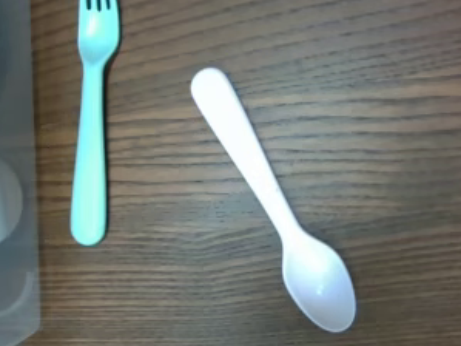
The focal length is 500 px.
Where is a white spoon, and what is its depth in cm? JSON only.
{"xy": [315, 272], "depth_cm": 26.7}
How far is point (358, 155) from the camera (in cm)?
27.0
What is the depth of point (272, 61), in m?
0.278
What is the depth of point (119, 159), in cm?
29.7
